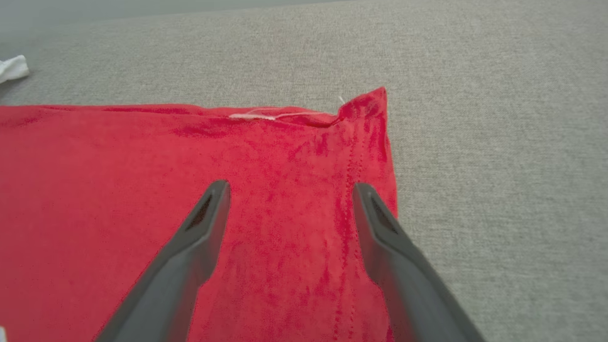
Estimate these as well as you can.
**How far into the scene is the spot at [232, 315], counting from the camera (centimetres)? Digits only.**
11.7

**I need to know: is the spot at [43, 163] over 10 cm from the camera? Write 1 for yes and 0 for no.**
1

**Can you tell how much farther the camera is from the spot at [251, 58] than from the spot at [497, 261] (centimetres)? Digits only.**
9.7

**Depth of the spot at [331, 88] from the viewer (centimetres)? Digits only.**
19.9

